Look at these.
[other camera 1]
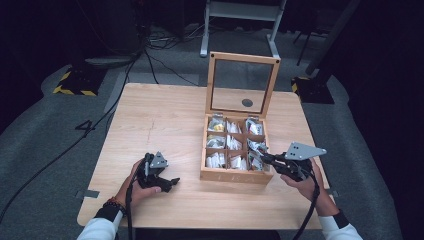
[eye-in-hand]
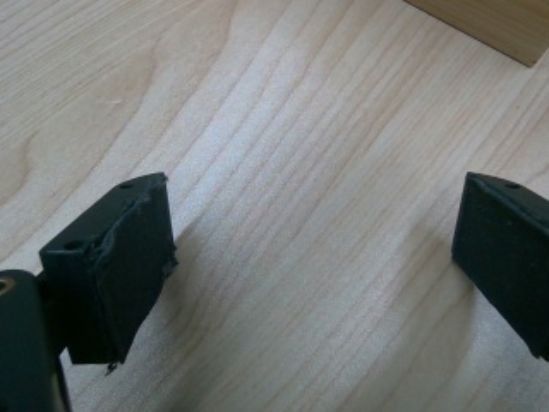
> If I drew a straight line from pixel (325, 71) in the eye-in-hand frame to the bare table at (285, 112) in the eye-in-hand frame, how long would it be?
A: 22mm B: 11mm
A
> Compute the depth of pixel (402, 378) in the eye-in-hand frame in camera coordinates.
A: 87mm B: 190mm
A
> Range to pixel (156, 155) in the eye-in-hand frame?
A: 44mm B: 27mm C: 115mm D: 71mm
C
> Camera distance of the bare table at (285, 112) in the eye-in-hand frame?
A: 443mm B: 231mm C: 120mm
C
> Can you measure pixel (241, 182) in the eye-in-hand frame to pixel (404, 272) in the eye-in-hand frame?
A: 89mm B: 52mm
B
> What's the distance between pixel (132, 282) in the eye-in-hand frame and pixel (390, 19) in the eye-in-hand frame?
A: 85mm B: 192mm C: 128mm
C
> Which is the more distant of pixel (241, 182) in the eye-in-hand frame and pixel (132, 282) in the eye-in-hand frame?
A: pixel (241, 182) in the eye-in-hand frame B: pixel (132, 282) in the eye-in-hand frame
A
